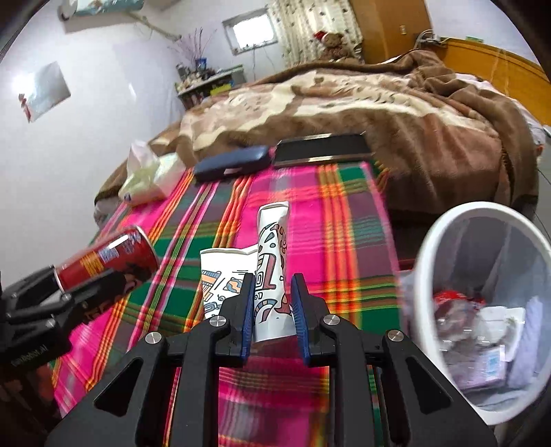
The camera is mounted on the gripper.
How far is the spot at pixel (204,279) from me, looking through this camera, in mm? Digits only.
136
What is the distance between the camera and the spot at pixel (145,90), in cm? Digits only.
146.6
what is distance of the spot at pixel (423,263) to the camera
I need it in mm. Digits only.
142
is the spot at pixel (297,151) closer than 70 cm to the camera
Yes
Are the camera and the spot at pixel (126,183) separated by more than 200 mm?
Yes
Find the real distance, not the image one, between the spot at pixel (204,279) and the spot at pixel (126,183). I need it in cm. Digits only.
37.6
